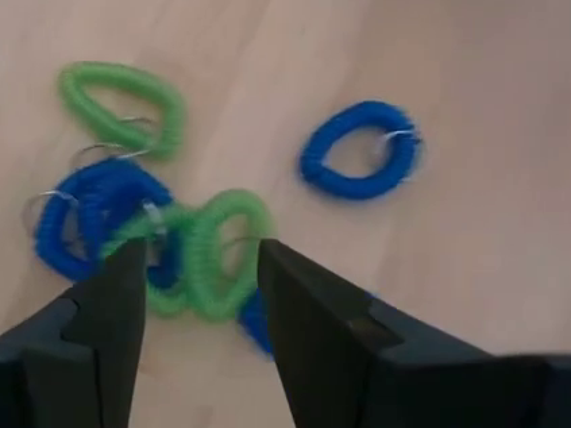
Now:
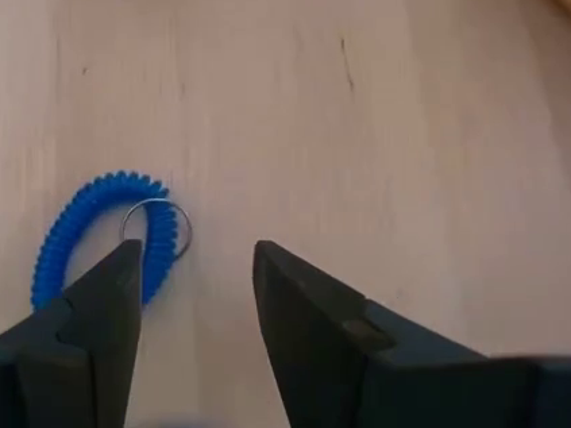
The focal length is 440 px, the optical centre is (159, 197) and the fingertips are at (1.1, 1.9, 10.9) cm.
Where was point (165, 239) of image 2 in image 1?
[402, 168]
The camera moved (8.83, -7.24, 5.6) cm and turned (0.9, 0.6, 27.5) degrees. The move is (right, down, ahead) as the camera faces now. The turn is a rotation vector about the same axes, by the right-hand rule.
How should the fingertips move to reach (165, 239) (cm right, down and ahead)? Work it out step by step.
In image 1: (402, 168)
Lens distortion: small
Without the rotation = (402, 168) rotated by (-0.9, -0.6, -27.5) degrees = (357, 68)
Parallax in x = 357 - 165 = 192 px
Pixels from centre = 357 - 159 = 198 px
Depth = (focal length * move right - pixels from centre * move ahead) / parallax = (440 * 8.83 - 198 * 5.6) / 192 = (3885.2 - 1108.8) / 192 = 2776.4 / 192 = 14.5 cm
Right of the camera = (x - centre x) * depth / focal length = (165 - 159) * 14.5 / 440 = 0.2 cm
Down from the camera = (y - centre y) * depth / focal length = (239 - 197) * 14.5 / 440 = 1.4 cm
Offset = (right, down, depth) - fingertips = (0.2, 1.4, 14.5) - (1.1, 1.9, 10.9) = (-0.9, -0.5, 3.6) cm
Between the fingers? no
